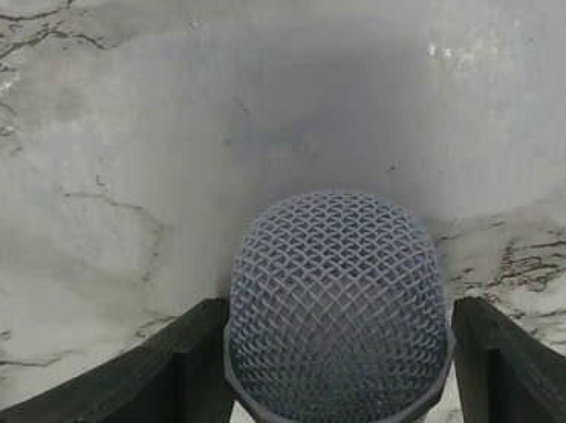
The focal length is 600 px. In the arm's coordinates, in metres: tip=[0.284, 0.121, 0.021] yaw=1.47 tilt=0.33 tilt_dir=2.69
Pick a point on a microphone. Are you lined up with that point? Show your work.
Microphone: at (340, 344)
Where the gripper would land: (345, 313)
Offset right in the image ≈ -0.003 m
Offset up in the image ≈ 0.017 m (measured parallel to the ground, though from here the point appears below the landing spot)
Image right, in the arm's axes = (cos(yaw), sin(yaw)) = (cos(1.47), sin(1.47)) = (0.101, 0.995)
Image up, in the arm's axes = (-sin(yaw), cos(yaw)) = (-0.995, 0.101)
Move = offset right * image right + offset up * image up = -0.003 * (0.101, 0.995) + 0.017 * (-0.995, 0.101) = (-0.017, -0.001) m
New position = tip + move = (0.284, 0.121) + (-0.017, -0.001) = (0.267, 0.120) m
Distance to move = sqrt((-0.017)^2 + (-0.001)^2) = 0.017 m
Lined up (within 0.02 m)? 0.017 < 0.02, so yes
